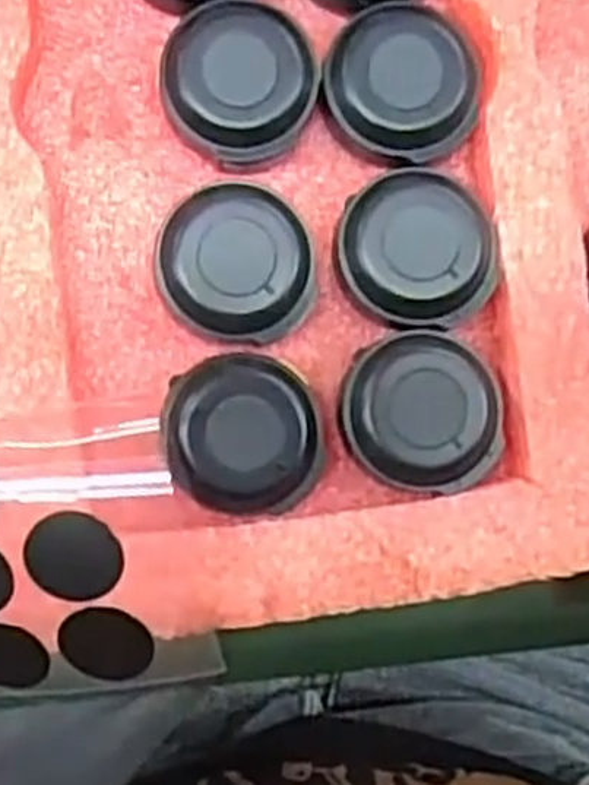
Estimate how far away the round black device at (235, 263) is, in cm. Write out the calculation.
Edges: (237, 182), (237, 343)
True size ≈ 3.0 cm
Size in the image = 343 − 182 = 161 px
Focal length ≈ 1070 px
Distance = focal length × true size ÷ size in the image = 1070 × 3.0 ÷ 161 = 19.9 cm
